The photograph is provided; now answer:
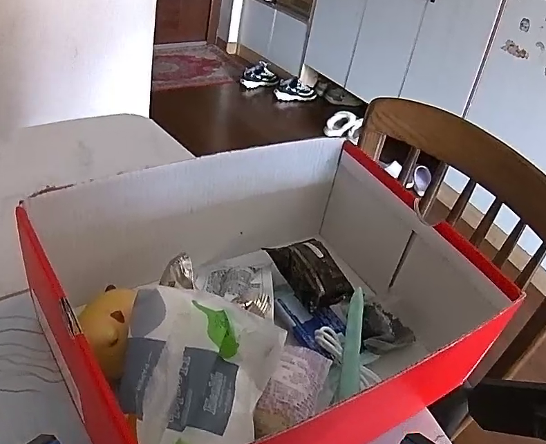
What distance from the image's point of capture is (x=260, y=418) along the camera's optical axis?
0.292 m

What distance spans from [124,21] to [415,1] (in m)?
1.273

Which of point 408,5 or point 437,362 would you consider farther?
point 408,5

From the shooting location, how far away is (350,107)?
8.440ft

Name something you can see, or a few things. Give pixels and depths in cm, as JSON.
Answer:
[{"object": "dark snack pack", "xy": [309, 272], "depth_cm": 38.8}, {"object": "mint-green stick", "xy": [350, 342], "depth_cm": 35.0}, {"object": "yellow plush toy", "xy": [104, 317], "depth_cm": 31.1}, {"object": "white printed bag", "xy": [197, 375], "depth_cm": 26.0}]

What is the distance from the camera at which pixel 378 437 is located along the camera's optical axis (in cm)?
33.1

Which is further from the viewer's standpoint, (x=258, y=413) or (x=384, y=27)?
(x=384, y=27)

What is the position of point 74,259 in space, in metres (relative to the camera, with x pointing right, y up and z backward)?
(-0.140, -0.024, -0.344)

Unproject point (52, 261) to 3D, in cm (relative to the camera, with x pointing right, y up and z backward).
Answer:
(-15.2, -2.4, -33.2)

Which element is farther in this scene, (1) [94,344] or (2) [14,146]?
(2) [14,146]

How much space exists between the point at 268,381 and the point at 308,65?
2463 millimetres

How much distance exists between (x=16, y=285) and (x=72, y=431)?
0.151m

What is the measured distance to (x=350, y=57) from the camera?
2.320 m

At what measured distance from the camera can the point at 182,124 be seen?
2.251 m

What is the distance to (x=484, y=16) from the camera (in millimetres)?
1698

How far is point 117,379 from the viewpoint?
307 mm

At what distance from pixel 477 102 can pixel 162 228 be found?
5.739 ft

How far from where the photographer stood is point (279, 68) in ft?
9.110
